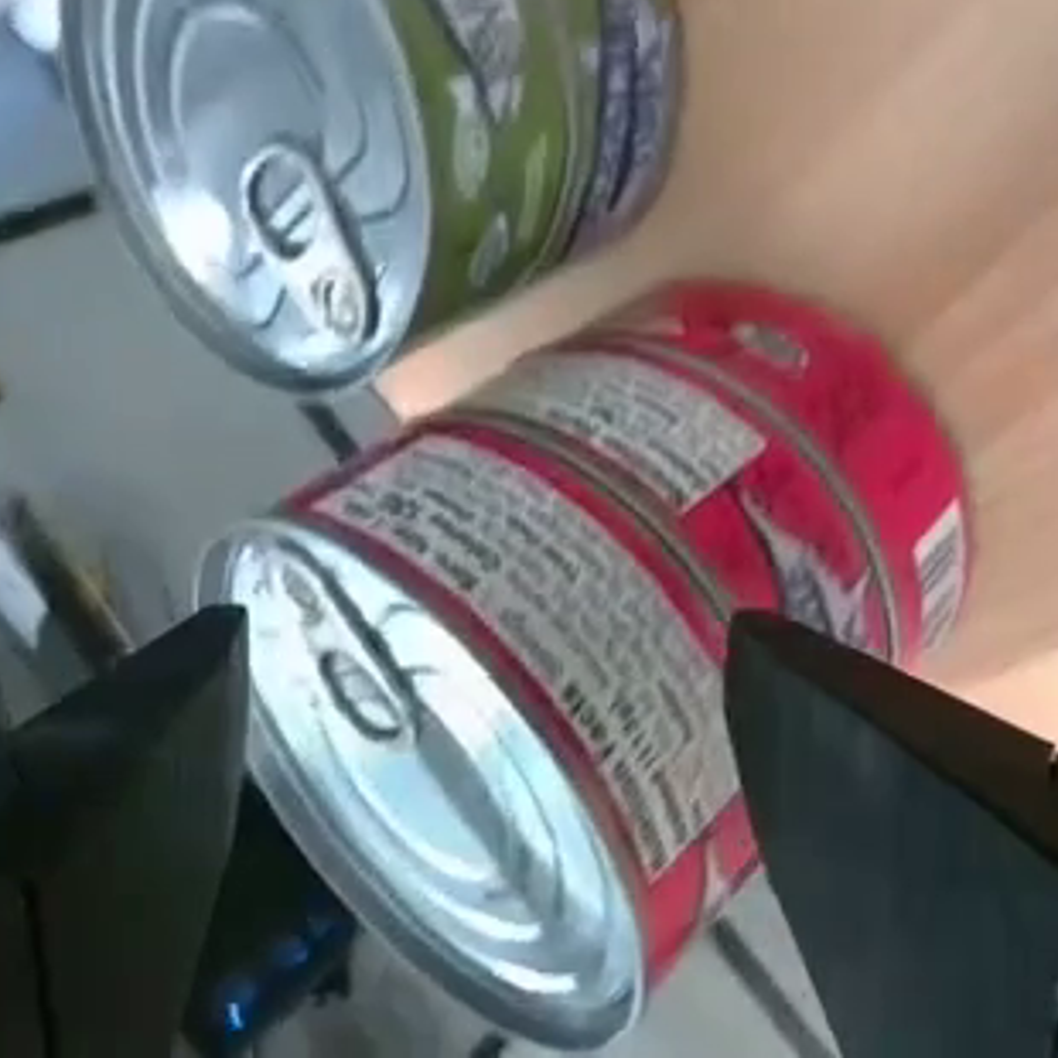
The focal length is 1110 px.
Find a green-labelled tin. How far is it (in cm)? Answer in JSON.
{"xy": [390, 83], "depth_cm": 14.4}
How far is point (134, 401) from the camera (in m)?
2.289
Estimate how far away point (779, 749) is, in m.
0.085
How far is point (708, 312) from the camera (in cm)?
17.7
